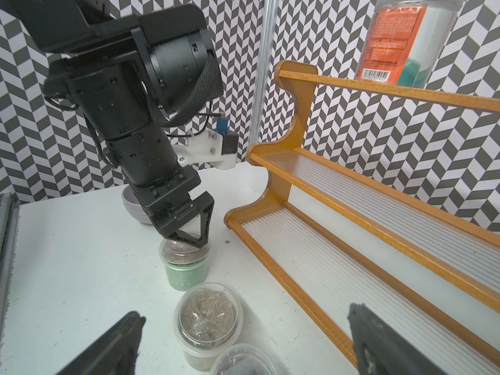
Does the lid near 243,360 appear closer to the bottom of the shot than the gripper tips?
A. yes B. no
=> A
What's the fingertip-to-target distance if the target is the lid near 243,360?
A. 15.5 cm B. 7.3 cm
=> A
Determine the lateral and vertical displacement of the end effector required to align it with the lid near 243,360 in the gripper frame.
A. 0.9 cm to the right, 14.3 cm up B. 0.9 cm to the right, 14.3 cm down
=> B
